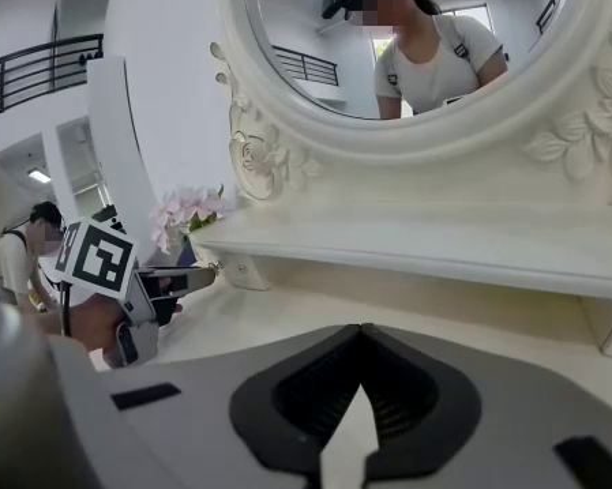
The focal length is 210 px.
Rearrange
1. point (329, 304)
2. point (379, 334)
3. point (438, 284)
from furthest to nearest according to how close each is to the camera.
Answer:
point (329, 304), point (438, 284), point (379, 334)

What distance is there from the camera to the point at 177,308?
0.298 meters

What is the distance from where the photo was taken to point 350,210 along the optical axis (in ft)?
0.861

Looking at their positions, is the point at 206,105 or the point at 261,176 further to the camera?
the point at 206,105

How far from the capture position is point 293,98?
9.27 inches

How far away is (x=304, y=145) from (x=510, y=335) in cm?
31.2

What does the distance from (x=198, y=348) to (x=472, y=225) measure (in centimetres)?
34.1

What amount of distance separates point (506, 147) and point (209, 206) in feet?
1.457

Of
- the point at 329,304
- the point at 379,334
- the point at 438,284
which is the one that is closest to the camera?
the point at 379,334

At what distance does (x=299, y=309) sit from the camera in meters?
0.258

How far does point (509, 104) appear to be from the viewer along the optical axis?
0.093 meters

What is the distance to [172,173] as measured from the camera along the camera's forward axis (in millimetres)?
778

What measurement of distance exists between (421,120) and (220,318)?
13.86 inches

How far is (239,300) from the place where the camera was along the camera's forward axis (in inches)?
12.53

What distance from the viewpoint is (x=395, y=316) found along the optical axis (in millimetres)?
193

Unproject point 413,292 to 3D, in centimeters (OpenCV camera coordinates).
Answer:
(11.8, 5.6, 20.8)

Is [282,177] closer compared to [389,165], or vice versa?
[389,165]

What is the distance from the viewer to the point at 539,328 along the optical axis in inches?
3.97

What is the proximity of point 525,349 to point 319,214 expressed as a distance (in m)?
0.272

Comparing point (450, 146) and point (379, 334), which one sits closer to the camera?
point (379, 334)

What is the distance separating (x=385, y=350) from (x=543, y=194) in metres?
0.212

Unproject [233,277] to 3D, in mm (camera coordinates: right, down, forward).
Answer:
(-115, 52, 334)

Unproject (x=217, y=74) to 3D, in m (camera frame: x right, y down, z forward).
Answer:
(-0.175, -0.291, 0.300)
